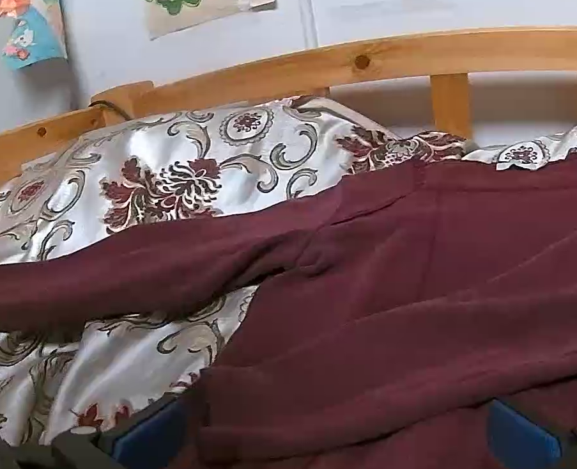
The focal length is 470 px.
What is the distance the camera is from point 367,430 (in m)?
0.21

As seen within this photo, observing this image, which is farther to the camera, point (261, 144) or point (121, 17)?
point (121, 17)

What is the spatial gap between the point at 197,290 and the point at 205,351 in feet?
0.26

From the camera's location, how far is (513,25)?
48.6 centimetres

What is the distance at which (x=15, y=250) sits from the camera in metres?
0.43

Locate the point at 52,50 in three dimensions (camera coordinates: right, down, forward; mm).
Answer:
(-442, -348, 761)

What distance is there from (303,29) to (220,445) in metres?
0.61

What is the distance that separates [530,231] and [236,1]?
58.6 cm

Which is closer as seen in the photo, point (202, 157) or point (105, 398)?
point (105, 398)

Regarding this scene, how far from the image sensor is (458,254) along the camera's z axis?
0.33 meters

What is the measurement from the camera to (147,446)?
4.05 inches

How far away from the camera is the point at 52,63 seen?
91.3 cm

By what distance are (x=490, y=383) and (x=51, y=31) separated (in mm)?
909

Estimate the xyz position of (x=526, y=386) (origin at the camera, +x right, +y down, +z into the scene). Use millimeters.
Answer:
(121, 76, 214)

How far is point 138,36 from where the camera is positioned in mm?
793

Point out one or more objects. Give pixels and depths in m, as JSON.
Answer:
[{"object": "dark maroon long-sleeved garment", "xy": [491, 279], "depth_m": 0.298}, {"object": "floral bedspread", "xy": [43, 375], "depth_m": 0.307}, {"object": "wooden bed rail", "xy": [395, 55], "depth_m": 0.559}]

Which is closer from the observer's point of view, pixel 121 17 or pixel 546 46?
pixel 546 46

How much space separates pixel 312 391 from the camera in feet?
0.83
